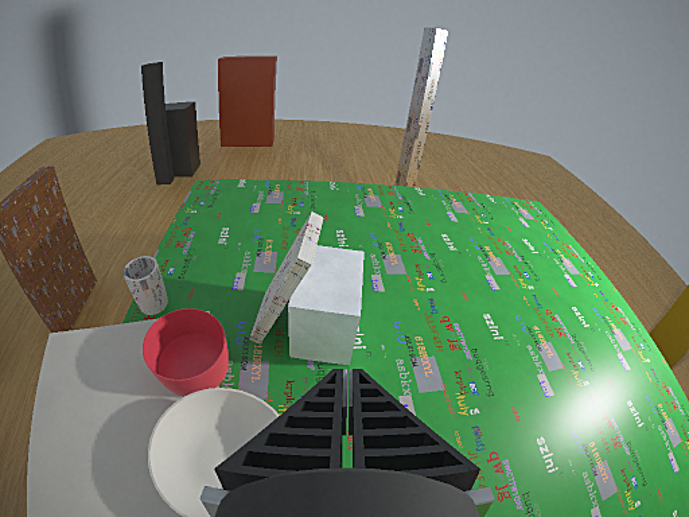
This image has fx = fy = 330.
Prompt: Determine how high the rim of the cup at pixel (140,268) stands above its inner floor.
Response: approximately 75 millimetres

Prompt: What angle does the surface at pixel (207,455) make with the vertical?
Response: approximately 90°

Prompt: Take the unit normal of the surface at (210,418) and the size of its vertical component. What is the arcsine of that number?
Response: approximately 56°

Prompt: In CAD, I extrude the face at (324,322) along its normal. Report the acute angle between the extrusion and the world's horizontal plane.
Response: approximately 0°

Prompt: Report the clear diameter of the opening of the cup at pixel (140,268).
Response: approximately 49 millimetres

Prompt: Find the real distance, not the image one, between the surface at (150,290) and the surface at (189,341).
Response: approximately 97 millimetres

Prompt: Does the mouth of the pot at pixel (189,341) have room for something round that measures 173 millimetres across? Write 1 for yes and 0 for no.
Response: 0

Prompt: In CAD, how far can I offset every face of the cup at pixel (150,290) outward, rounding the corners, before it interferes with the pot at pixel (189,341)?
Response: approximately 61 millimetres

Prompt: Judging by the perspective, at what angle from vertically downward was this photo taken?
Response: approximately 51°

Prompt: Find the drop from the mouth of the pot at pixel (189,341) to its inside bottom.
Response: approximately 48 millimetres

